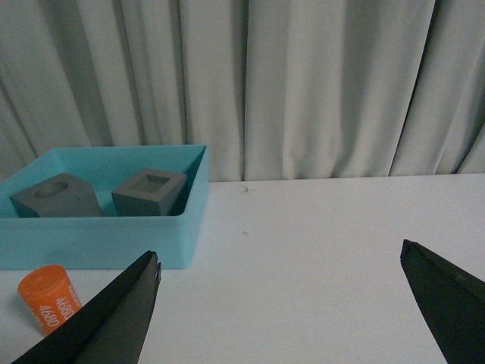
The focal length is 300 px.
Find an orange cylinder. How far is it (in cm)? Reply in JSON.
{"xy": [46, 290], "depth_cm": 32.2}
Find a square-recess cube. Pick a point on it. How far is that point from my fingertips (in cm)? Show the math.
Where the fingertips would meet: pixel (266, 253), depth ≈ 10.0 cm
Square-recess cube: pixel (150, 193), depth ≈ 47.7 cm
Forward = object depth - fingertip depth = 47.7 - 10.0 = 37.7 cm
Right of the fingertips ≈ -15.4 cm
Down from the fingertips ≈ -1.0 cm
Total distance = √(forward² + right² + down²) = √(37.7² + (-15.4)² + (-1.0)²) = 40.7 cm
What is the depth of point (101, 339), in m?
0.068
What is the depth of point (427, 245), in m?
0.489
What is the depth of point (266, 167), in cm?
65.6
